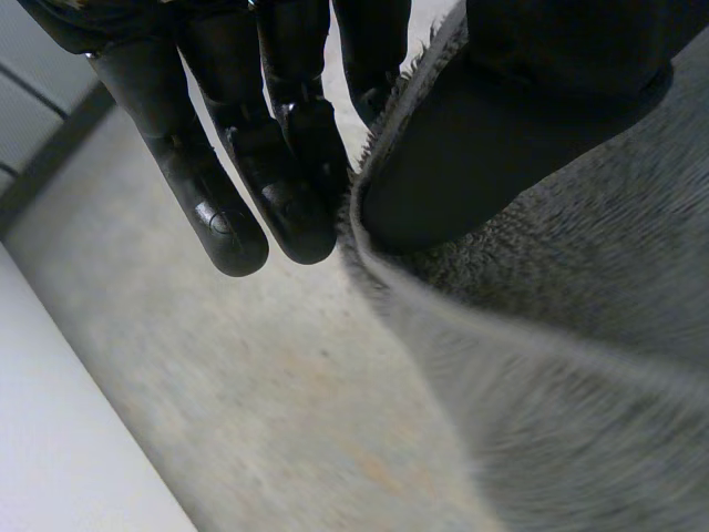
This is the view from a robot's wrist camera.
Which of point (x=123, y=125) and point (x=141, y=184) is the camera farther from? Tell me briefly.
Point (x=123, y=125) is deeper.

Which of point (x=144, y=413) and point (x=117, y=140) is the camera farther from? Tell me briefly.
Point (x=117, y=140) is deeper.

Which of point (x=76, y=303) and point (x=389, y=339) is the camera farther from? Tell me briefly.
Point (x=76, y=303) is deeper.

distance camera point (x=406, y=402)
Tell me briefly.
The camera is 55.8 cm from point (x=406, y=402).

What's the straight distance from point (x=76, y=303) over to point (x=141, y=184)? Tell me briefly.
It comes to 30.1 cm.

